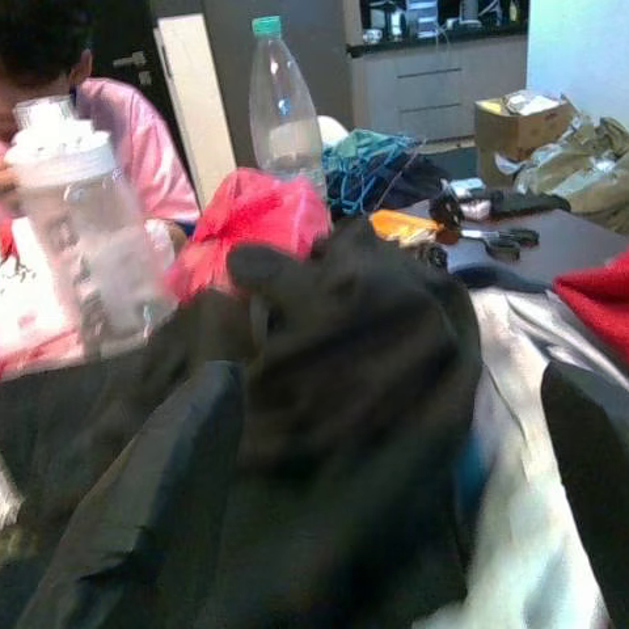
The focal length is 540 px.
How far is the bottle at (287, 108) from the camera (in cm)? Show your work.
Real size ≈ 6.9 cm
Endpoints: (251, 114), (313, 105)
Apparent size = √((313 − 251)² + (114 − 105)²) = 63 px
Depth = focal length × real size ÷ apparent size = 540 × 6.9 ÷ 63 = 59.1 cm
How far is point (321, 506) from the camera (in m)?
0.186
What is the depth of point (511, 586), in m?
0.162
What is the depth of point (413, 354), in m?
0.224
